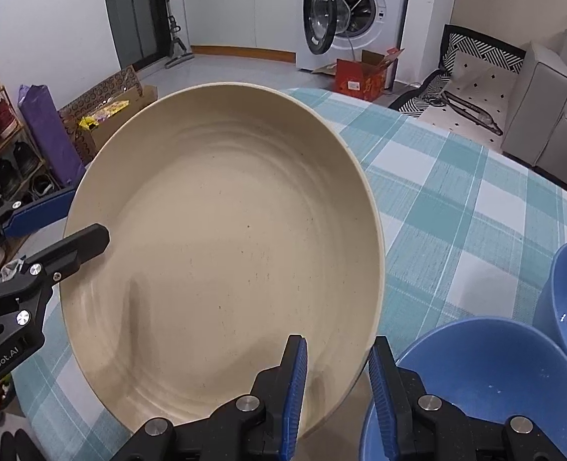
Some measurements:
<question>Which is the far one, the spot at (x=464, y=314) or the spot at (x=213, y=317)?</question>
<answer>spot at (x=464, y=314)</answer>
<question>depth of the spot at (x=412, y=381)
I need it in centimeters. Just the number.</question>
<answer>8</answer>
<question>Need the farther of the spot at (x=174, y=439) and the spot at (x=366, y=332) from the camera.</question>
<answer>spot at (x=366, y=332)</answer>
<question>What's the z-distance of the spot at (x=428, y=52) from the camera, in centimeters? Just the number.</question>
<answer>132</answer>
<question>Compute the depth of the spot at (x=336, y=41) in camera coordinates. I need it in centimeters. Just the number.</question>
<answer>146</answer>
